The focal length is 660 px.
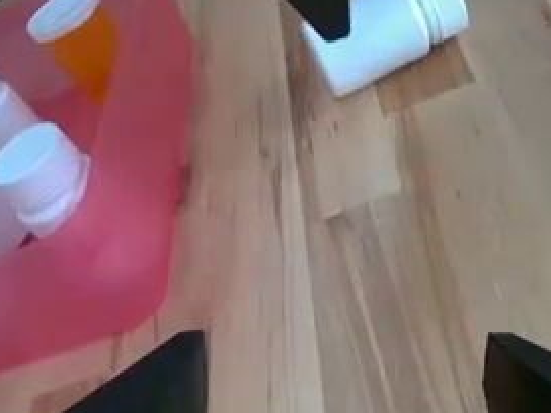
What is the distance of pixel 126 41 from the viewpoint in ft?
1.053

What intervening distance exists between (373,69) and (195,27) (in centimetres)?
18.6

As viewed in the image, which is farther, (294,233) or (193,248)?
(193,248)

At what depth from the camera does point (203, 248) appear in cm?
29.8

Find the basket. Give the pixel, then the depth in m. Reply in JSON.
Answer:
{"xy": [122, 164], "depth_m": 0.280}

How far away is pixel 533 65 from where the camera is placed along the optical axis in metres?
0.282

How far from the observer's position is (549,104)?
26.3cm

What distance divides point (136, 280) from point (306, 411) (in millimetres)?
95

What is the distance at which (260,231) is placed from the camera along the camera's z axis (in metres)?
0.289

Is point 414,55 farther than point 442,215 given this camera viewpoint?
Yes

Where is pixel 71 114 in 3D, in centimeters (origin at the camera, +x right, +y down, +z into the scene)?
(-13.2, -6.0, 43.4)

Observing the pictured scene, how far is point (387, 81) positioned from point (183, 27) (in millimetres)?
158

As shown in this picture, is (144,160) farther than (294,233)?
Yes

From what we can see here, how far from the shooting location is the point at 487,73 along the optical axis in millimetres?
292

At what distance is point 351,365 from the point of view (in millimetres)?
223

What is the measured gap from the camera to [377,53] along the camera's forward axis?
0.302m

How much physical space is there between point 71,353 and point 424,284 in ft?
0.522

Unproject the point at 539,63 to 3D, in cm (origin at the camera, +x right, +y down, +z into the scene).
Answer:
(11.4, -6.1, 28.1)
